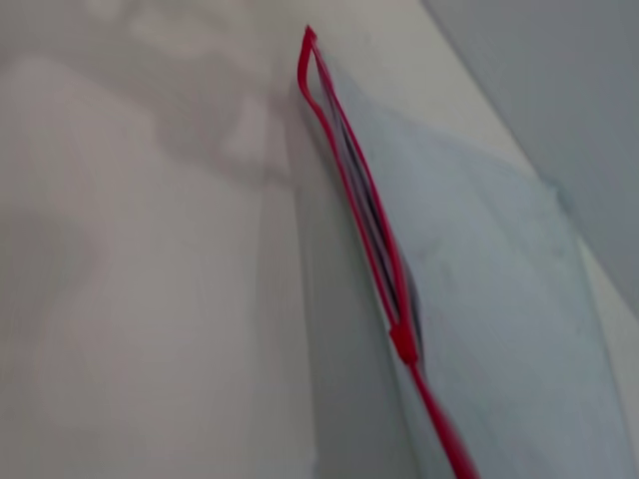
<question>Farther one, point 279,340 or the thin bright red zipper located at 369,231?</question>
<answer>thin bright red zipper located at 369,231</answer>
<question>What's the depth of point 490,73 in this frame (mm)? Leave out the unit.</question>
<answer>474</answer>
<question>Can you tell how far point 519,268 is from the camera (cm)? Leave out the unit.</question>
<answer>37.3</answer>
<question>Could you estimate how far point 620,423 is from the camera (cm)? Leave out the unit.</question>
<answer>33.7</answer>
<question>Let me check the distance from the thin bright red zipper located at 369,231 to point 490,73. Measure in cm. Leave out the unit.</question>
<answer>21.9</answer>
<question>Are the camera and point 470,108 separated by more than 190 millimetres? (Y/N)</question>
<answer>Y.</answer>
